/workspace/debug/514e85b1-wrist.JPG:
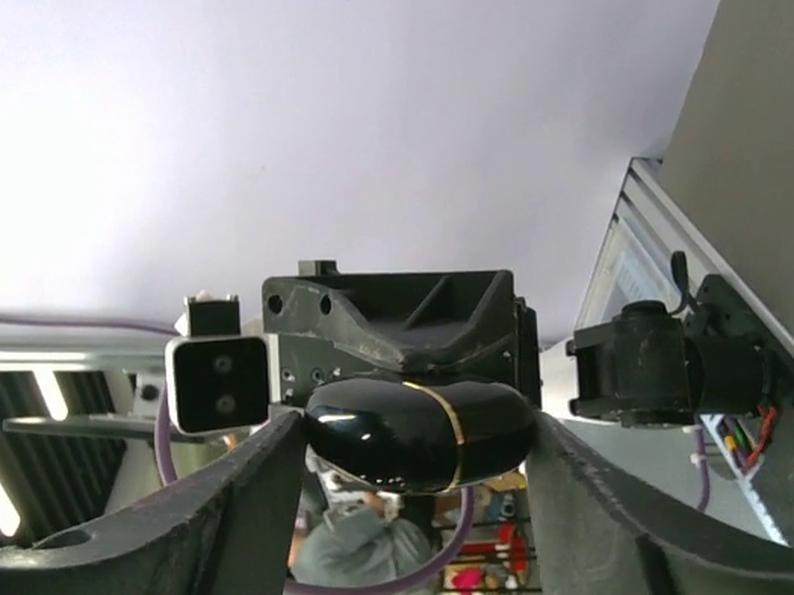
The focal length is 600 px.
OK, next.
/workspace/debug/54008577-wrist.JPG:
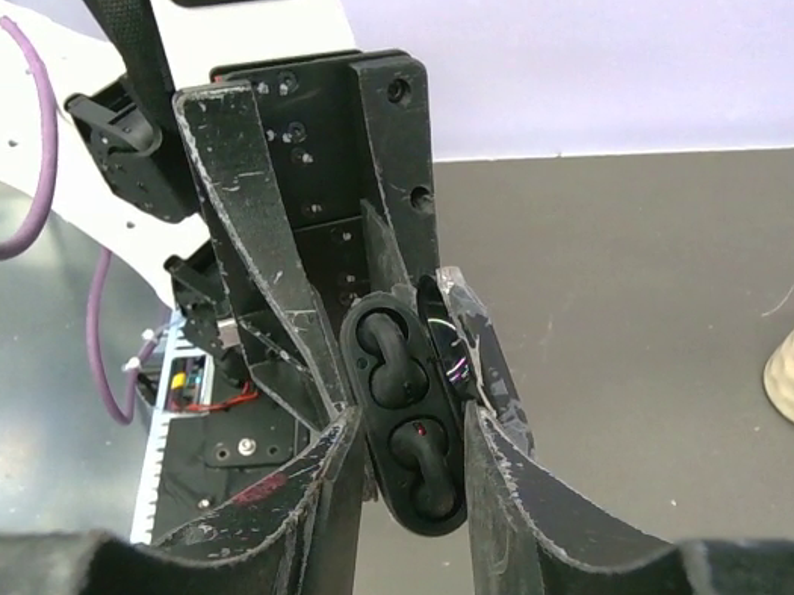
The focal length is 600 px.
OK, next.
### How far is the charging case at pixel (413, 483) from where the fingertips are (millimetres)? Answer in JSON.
{"estimate_mm": 19}

